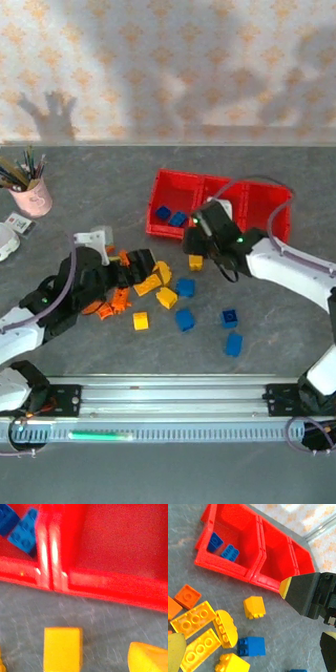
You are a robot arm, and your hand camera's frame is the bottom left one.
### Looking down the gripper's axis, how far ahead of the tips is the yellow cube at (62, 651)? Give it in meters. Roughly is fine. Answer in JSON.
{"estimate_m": 0.05}

